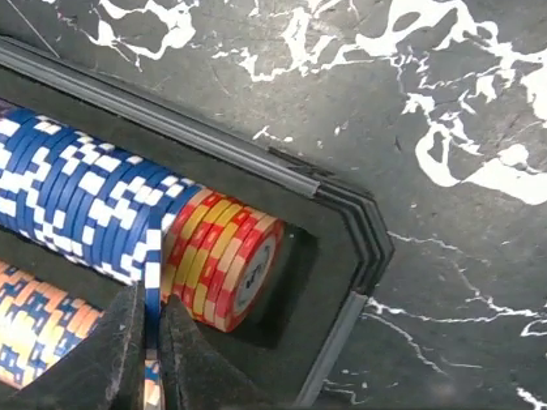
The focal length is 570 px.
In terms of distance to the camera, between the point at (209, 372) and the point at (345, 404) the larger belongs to the point at (345, 404).
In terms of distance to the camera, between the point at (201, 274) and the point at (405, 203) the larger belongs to the point at (405, 203).
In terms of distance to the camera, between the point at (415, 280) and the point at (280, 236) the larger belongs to the point at (415, 280).
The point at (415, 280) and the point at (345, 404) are 58 millimeters apart.
